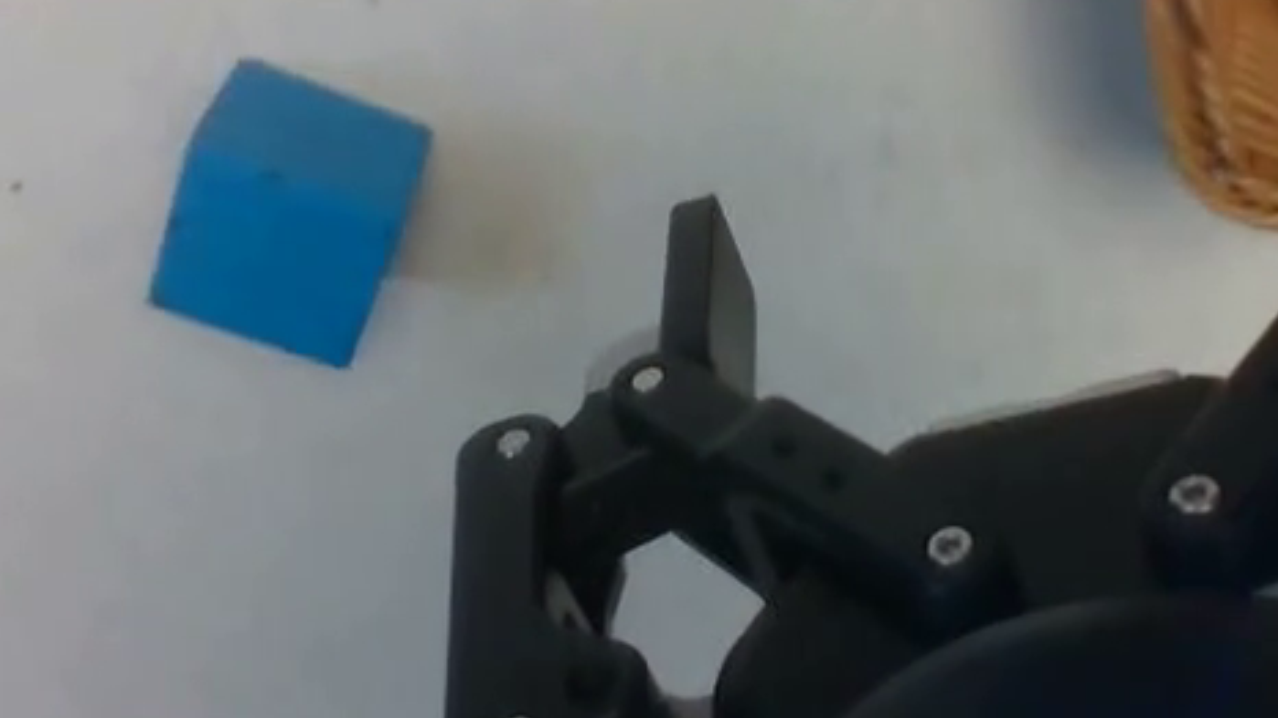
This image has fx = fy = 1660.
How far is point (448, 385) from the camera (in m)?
0.477
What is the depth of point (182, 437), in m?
0.488
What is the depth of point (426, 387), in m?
0.477
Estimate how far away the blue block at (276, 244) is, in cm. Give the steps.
Real size ~ 6.5 cm
Edge pixels: (244, 338), (330, 92)
Size in pixels = sqrt((330 - 244)**2 + (338 - 92)**2) = 261 px
Depth = focal length * real size / size in pixels = 1660 * 6.5 / 261 = 41.3 cm
